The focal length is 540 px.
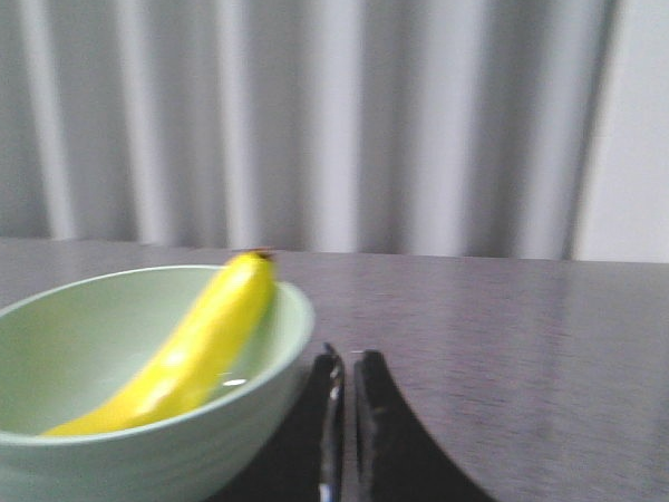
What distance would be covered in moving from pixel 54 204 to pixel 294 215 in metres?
0.349

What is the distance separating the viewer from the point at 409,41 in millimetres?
642

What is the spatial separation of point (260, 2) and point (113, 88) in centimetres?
23.5

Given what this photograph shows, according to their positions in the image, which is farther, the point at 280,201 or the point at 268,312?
the point at 280,201

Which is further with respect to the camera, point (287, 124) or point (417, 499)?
point (287, 124)

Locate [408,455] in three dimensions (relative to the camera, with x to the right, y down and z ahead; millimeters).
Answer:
(10, 28, 75)

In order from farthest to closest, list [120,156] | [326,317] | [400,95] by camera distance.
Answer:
1. [120,156]
2. [400,95]
3. [326,317]

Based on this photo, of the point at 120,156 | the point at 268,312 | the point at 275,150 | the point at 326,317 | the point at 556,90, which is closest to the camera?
the point at 268,312

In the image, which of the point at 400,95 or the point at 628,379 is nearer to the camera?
the point at 628,379

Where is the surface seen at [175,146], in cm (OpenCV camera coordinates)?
(-21.3, -14.0, 73.8)

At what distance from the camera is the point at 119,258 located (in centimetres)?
71.2

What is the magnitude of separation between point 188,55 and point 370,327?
0.426 m

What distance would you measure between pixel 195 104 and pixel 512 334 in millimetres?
484

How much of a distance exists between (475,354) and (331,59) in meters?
0.387

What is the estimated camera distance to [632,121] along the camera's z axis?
60.7cm

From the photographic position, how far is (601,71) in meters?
0.606

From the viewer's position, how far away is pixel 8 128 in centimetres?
78.2

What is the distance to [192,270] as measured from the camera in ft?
1.334

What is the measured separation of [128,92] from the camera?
2.335ft

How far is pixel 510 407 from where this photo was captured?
39.4 cm

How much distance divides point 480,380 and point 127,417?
0.256 metres

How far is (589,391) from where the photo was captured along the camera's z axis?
0.410 metres

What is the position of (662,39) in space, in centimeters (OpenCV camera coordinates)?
(34.8, -22.4, 57.4)
